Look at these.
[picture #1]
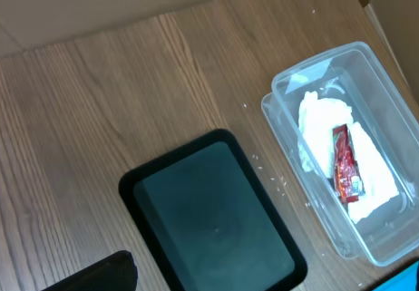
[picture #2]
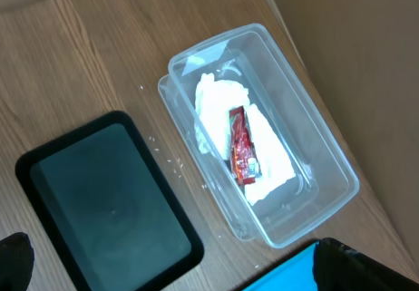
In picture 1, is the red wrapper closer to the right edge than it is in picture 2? Yes.
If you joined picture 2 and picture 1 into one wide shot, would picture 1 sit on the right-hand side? No.
